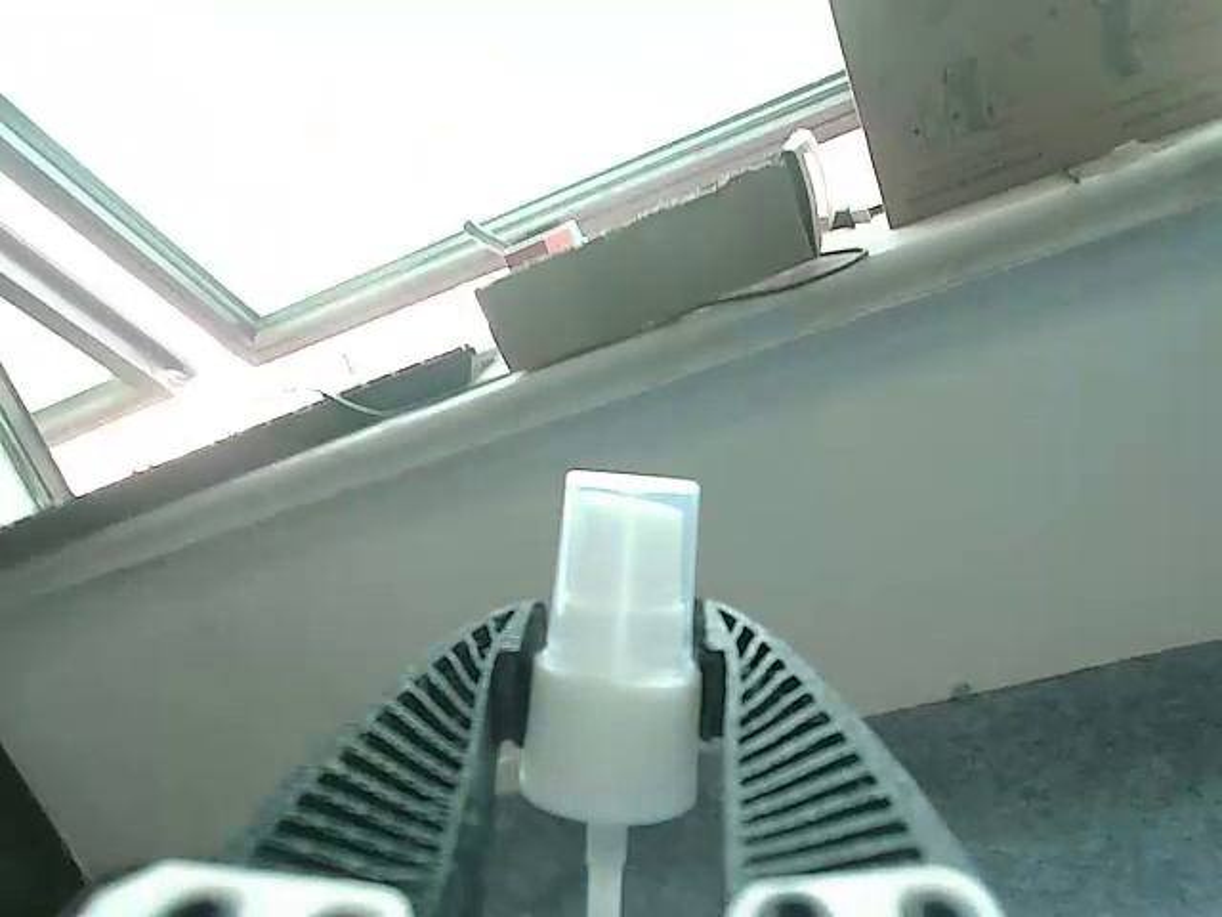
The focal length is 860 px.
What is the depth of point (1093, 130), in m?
0.405
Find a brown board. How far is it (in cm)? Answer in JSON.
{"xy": [1032, 86], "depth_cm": 40.4}
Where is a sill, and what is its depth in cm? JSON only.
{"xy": [993, 234], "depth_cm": 39.3}
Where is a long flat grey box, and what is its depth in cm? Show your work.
Location: (650, 258)
Endpoints: (493, 337), (808, 204)
Size in the image = √((808 - 493)² + (337 - 204)²) = 342 px
Physical size ≈ 17.3 cm
Distance from the camera = focal length · physical size / size in the image = 860 · 17.3 / 342 = 43.5 cm
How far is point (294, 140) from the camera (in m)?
0.826
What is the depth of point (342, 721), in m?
0.604
